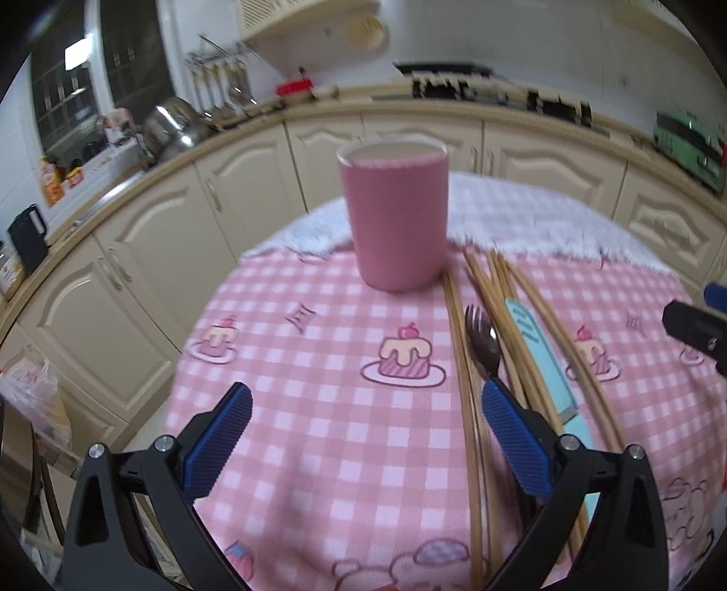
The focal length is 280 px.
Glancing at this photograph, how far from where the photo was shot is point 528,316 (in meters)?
0.185

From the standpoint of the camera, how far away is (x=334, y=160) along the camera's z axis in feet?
3.229

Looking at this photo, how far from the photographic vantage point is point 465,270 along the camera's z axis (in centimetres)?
24.2

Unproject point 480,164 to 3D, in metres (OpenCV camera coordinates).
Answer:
(0.325, -0.397, 0.678)

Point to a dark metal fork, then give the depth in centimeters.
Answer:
[484, 339], 17.8 centimeters

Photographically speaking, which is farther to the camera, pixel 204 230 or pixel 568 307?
pixel 204 230

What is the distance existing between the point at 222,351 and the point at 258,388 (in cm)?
5.5

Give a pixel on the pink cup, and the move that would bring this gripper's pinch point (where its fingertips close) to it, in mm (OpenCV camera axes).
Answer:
(395, 213), offset (20, -96, 51)

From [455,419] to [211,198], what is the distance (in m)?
1.059

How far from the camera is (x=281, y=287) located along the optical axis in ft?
0.842

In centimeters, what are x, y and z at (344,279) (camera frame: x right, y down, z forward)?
(-2.0, -2.3, 25.4)

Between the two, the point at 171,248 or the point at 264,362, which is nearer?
the point at 264,362

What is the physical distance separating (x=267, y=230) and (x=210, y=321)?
3.344 feet

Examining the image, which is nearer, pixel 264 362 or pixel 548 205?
pixel 264 362

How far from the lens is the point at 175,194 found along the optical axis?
74.3 cm

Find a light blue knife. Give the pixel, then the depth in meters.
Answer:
[538, 350], 0.164 meters

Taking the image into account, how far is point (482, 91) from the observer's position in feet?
2.067

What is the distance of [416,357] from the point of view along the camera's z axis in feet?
0.615

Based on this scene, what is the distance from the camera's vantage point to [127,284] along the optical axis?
0.693m

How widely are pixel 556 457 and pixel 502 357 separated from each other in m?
0.117
